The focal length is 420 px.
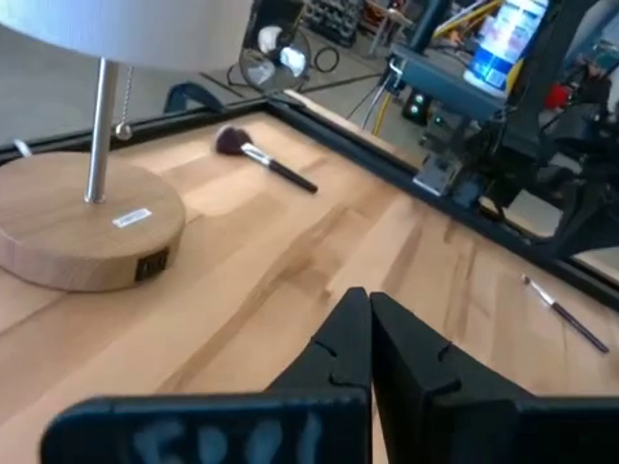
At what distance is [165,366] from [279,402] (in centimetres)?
27.1

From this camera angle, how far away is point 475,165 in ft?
2.023

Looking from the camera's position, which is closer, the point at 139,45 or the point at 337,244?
the point at 139,45

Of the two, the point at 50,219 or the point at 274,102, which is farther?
the point at 274,102

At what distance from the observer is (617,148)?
1.163 ft

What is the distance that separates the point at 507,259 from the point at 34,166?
58.7cm

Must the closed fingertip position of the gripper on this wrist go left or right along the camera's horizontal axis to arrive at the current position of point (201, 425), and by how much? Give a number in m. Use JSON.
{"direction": "left", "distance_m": 0.026}

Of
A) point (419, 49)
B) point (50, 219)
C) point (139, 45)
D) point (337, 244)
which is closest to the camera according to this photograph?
point (139, 45)

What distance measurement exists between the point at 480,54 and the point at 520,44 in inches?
3.22

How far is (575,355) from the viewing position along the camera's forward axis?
1.530 feet

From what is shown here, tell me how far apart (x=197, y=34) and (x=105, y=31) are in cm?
4.4

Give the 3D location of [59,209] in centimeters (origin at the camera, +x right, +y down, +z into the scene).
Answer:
(-18.0, -1.6, 31.2)

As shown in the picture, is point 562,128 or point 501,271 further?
point 501,271

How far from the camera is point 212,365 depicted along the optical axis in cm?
29.3

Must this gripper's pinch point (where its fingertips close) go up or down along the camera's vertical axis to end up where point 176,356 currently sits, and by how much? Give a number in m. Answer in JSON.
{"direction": "down", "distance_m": 0.065}

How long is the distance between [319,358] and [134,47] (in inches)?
7.95

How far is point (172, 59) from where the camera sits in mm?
222

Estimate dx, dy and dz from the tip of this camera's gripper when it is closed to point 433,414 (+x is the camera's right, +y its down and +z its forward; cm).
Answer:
(0.1, 0.5, -5.1)

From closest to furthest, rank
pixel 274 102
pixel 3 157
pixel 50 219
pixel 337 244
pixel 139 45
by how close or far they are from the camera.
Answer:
pixel 139 45 → pixel 50 219 → pixel 3 157 → pixel 337 244 → pixel 274 102

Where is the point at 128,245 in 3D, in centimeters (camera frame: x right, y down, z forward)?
(-13.0, 1.0, 30.8)

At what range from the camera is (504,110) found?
1.930 feet

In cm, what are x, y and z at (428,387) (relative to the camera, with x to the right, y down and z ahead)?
(1.8, 2.3, 6.0)

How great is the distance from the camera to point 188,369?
28.4 cm

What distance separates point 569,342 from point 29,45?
3.076 m

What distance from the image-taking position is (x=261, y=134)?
637mm

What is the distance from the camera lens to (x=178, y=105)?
0.600 metres

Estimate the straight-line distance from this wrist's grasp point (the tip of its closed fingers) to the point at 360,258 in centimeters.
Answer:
36.1
